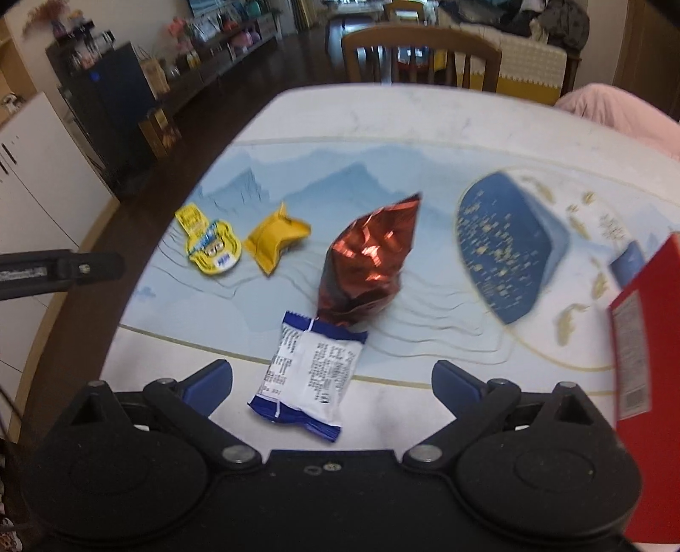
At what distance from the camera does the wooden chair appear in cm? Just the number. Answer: 63.5
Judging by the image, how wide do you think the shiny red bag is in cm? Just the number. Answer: 5.1
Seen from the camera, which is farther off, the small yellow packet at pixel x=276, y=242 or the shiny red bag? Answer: small yellow packet
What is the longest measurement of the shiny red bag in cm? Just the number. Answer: 8.9
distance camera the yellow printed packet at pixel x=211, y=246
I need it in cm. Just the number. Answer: 28.9
